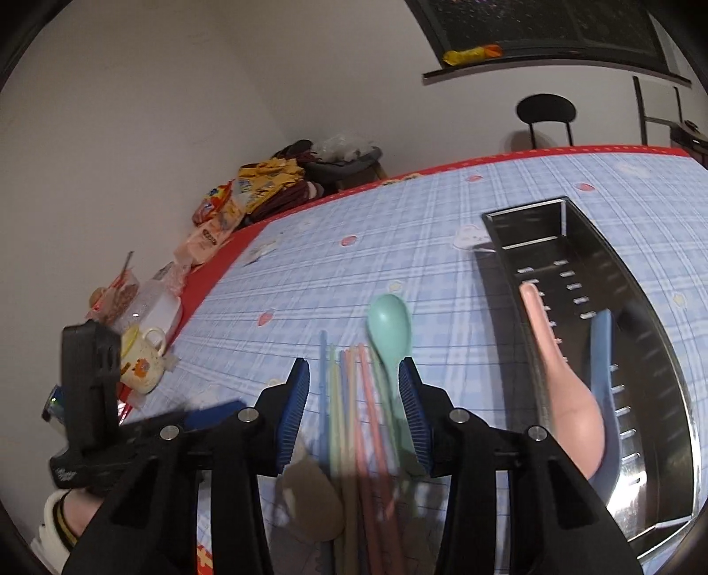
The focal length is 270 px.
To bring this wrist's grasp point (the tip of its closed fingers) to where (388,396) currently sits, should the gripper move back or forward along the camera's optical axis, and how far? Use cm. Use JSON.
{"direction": "forward", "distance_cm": 5.5}

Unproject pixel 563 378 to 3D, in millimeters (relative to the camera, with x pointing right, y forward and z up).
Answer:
(119, 114, -48)

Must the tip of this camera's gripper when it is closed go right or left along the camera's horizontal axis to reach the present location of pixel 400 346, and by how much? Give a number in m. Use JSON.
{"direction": "right", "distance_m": 0.036}

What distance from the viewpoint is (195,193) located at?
0.810 m

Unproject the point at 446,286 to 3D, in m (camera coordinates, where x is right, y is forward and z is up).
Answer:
(0.086, 0.241, 0.007)

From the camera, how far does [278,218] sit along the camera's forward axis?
0.660 meters

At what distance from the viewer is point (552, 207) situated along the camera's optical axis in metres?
0.197

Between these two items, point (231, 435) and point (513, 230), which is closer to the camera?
point (231, 435)

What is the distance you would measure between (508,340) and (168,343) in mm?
537

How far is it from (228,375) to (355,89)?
1.223 meters

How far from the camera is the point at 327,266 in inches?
14.42

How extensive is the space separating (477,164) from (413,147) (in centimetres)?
79.9

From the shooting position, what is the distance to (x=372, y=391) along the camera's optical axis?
0.196 meters

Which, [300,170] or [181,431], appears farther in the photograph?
[300,170]

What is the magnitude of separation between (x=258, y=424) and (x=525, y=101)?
1.132 m

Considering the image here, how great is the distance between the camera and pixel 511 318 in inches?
7.24

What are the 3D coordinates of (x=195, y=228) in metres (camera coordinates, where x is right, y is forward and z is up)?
(-0.532, 0.796, 0.223)

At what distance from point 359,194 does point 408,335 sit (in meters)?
0.393

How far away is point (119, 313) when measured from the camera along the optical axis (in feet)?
1.229

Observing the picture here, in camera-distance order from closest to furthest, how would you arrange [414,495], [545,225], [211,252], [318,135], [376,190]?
1. [414,495]
2. [545,225]
3. [376,190]
4. [211,252]
5. [318,135]

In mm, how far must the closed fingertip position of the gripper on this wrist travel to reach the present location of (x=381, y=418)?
70

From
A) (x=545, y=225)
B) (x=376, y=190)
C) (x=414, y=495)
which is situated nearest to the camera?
(x=414, y=495)

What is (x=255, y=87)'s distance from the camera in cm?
103.3

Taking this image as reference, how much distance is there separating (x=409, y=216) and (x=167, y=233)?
0.771m

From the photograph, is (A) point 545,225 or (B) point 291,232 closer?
(A) point 545,225

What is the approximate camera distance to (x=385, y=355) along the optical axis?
0.205 meters

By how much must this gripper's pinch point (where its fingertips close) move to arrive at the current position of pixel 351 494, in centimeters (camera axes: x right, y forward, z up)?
(-0.2, 0.8, -8.9)
